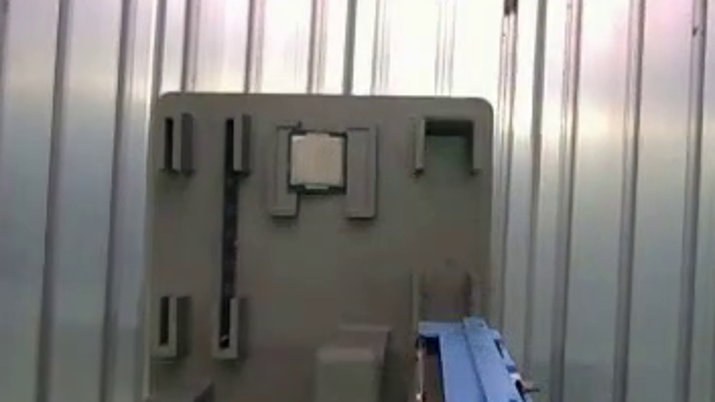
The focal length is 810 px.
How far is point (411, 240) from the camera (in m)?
0.495
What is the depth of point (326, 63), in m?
0.508
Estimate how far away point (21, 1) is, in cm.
50.5
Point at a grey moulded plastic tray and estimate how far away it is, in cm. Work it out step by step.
Position in the image: (319, 224)
Endpoints: (151, 270), (489, 276)
Size in the image = sqrt((489 - 151)^2 + (276 - 270)^2) = 338 px
Actual size: about 20.7 cm
Depth = focal length * actual size / size in the image = 810 * 20.7 / 338 = 49.6 cm
